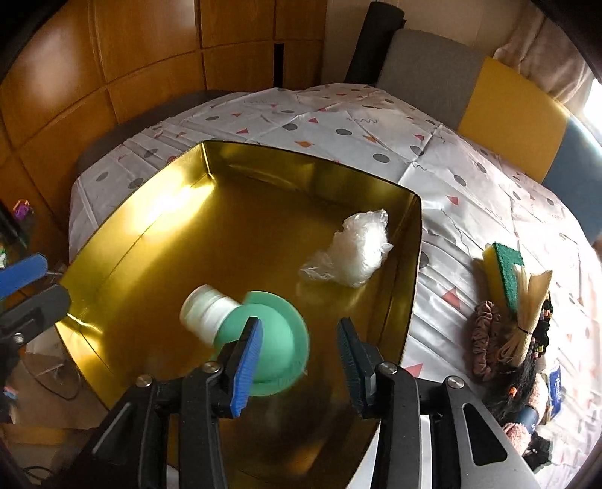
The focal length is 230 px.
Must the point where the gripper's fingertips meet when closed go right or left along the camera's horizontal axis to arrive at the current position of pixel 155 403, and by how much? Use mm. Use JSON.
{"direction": "left", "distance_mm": 50}

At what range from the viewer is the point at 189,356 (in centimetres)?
16.0

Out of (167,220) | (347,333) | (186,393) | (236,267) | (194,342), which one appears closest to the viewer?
(186,393)

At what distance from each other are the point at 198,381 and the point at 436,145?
53.3 centimetres

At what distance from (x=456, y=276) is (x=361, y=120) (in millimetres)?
371

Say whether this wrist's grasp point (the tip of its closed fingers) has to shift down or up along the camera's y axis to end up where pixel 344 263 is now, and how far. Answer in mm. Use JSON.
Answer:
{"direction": "up", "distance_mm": 36}

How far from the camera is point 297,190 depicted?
264mm

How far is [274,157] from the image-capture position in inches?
9.71

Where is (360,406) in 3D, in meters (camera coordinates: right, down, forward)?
(0.021, 0.049, 0.066)

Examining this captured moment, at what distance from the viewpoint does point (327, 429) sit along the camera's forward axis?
135 millimetres

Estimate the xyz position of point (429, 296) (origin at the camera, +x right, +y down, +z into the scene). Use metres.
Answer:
(0.125, 0.033, 0.197)

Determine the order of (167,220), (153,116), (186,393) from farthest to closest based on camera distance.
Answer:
1. (153,116)
2. (167,220)
3. (186,393)

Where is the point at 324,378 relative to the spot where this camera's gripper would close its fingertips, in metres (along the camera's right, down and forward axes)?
(0.017, 0.050, 0.028)

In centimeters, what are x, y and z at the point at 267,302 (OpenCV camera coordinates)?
(-2.3, 2.9, 16.5)

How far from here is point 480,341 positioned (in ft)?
0.53

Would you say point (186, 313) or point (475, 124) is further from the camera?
point (475, 124)

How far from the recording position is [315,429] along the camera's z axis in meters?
0.14

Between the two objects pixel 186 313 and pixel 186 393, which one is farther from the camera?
pixel 186 313

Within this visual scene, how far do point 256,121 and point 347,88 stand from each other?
1.448 feet

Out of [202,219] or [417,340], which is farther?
[202,219]

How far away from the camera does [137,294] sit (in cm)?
18.5

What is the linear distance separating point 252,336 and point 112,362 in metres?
0.17

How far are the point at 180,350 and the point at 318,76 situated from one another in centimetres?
149.0

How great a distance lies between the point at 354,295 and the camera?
0.641 ft

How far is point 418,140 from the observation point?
38.4 cm

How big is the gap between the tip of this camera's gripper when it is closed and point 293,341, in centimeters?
2.9

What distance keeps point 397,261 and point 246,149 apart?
212 millimetres
